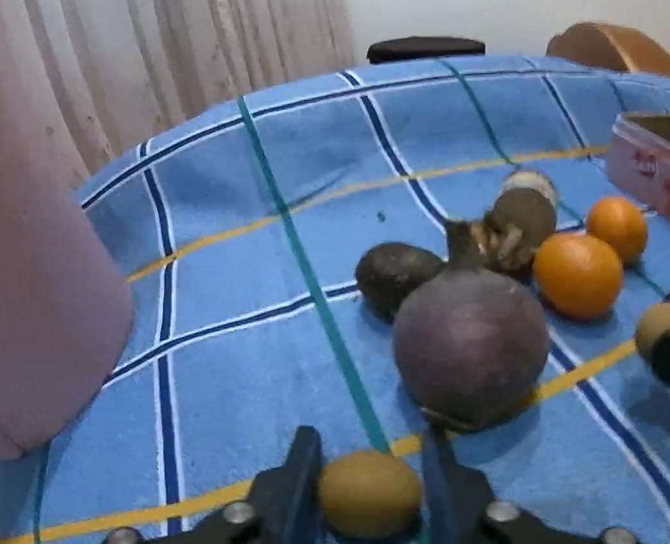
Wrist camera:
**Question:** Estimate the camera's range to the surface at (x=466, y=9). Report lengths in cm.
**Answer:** About 190.6 centimeters

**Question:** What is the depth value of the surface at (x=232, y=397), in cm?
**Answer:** About 14.2 centimeters

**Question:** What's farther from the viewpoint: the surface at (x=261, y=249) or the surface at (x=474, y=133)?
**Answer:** The surface at (x=474, y=133)

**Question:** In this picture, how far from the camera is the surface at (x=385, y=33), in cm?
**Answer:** About 213.3 centimeters

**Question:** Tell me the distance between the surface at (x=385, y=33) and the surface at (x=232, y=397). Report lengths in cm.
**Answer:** About 255.2 centimeters

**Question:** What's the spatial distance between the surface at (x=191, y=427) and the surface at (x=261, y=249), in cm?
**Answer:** About 10.7 centimeters

